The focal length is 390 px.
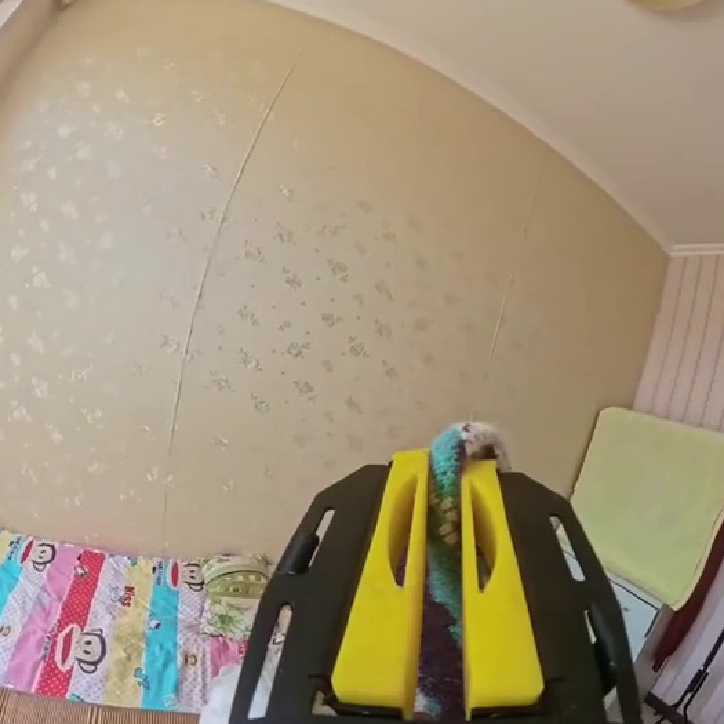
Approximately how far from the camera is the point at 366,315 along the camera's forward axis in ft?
5.419

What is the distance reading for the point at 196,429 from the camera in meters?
1.467

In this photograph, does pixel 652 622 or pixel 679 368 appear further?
pixel 679 368

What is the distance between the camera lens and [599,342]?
209.9 cm

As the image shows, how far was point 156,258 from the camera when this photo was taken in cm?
138.7

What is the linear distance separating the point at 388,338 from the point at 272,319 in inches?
19.23

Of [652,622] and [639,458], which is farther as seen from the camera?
[639,458]

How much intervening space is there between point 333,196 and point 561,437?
1.782 metres

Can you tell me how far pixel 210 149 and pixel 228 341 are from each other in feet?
2.495

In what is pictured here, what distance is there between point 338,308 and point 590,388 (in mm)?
1601

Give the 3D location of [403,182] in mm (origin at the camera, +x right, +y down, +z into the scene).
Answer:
(149, -793, 1654)

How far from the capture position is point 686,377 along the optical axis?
1.926 meters

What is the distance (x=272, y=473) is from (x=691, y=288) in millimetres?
2832

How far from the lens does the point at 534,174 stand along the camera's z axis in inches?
73.23

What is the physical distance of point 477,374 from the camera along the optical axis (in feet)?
6.037

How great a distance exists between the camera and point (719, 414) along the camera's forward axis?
5.400 feet

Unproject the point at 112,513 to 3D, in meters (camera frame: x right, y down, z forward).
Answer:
(-1.053, 0.538, 1.366)

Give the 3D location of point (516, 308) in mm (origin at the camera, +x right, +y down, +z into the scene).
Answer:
(767, -298, 1888)

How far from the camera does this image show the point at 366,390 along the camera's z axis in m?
1.672

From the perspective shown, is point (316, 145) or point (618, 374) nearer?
point (316, 145)

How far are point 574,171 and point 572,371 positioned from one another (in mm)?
1198
